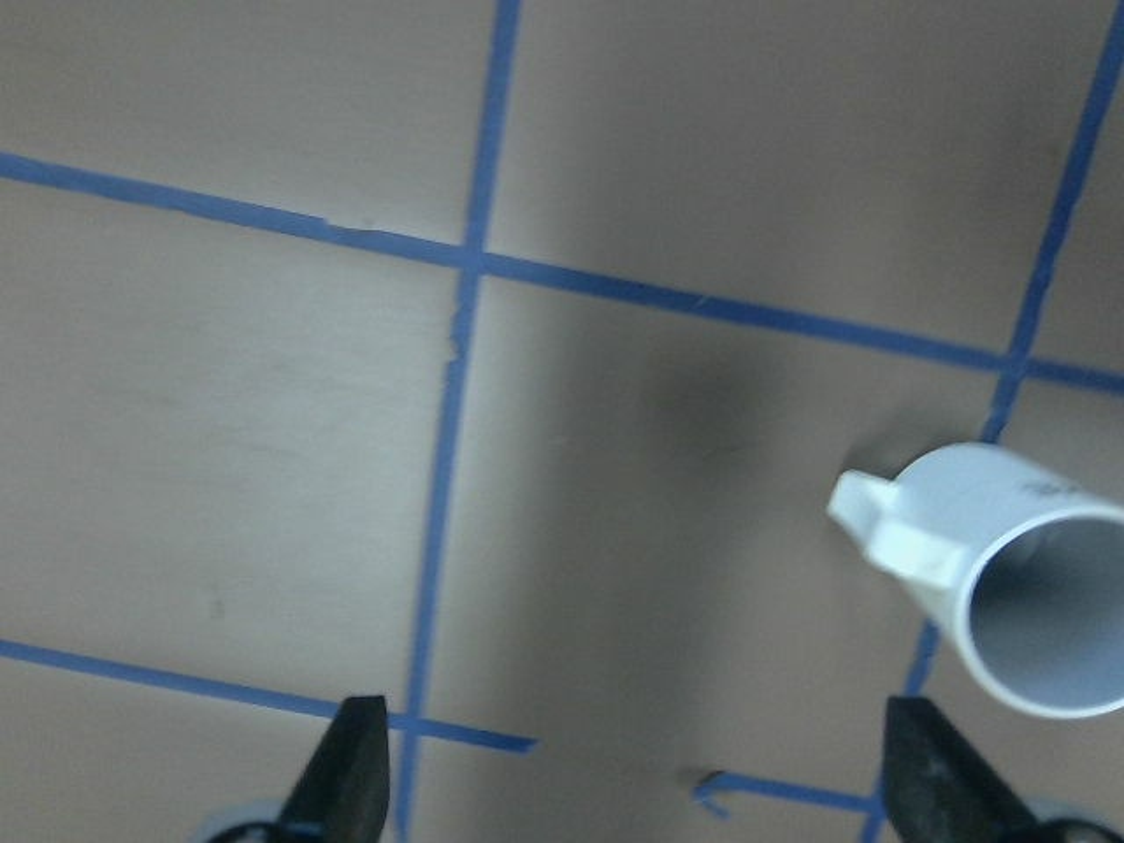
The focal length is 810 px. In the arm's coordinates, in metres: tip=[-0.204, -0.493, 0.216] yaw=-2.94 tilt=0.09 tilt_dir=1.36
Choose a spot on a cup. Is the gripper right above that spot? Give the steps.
Cup: at (958, 554)
Where the gripper would land: (613, 456)
Error right in the image ~ 0.120 m
Error up in the image ~ -0.016 m
Image right, in the arm's axes = (cos(yaw), sin(yaw)) = (cos(-2.94), sin(-2.94)) = (-0.980, -0.200)
Image up, in the arm's axes = (-sin(yaw), cos(yaw)) = (0.200, -0.980)
Move = error right * image right + error up * image up = 0.120 * (-0.980, -0.200) + (-0.016) * (0.200, -0.980) = (-0.121, -0.008) m
Target = tip + move = (-0.204, -0.493) + (-0.121, -0.008) = (-0.325, -0.501) m
Length of the move = sqrt((-0.121)**2 + (-0.008)**2) = 0.121 m
Lined up (within 0.02 m)? 0.121 >= 0.02, so no
